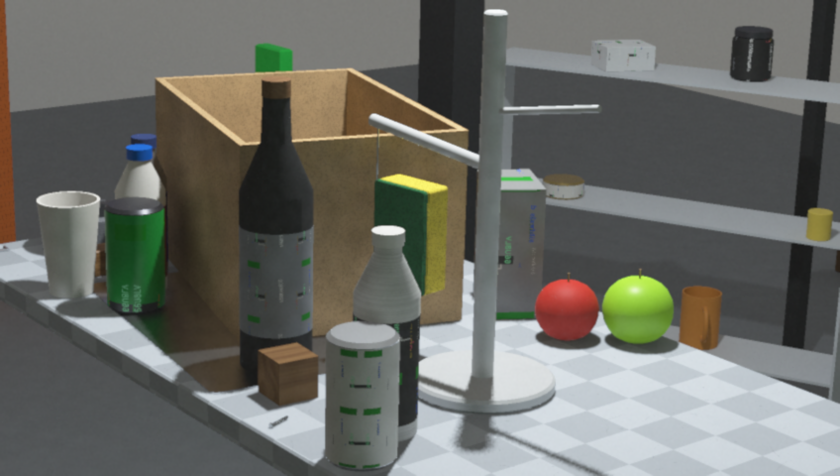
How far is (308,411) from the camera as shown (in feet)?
5.32

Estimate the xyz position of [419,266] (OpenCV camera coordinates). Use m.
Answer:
(-0.001, 0.029, 1.723)

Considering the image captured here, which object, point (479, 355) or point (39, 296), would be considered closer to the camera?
point (479, 355)

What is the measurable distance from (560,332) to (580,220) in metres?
3.48

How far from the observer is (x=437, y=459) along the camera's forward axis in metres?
1.52

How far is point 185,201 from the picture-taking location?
1975mm

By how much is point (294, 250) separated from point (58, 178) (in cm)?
408.3

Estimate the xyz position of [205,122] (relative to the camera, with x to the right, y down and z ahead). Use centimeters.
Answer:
(-24.0, -12.9, 185.7)

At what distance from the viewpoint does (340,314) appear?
1.83 metres

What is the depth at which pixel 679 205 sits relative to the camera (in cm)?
334.0

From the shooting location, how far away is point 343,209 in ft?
5.90

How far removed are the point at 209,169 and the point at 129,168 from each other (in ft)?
0.40

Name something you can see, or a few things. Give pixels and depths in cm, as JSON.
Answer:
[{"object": "sponge", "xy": [419, 224], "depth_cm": 171.2}, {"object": "box", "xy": [519, 244], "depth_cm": 187.5}]

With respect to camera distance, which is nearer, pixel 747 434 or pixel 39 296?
pixel 747 434

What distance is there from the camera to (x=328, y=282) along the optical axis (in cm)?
181.4

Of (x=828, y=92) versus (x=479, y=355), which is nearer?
(x=479, y=355)

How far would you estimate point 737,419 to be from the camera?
162.8 cm

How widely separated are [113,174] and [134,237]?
3915 mm
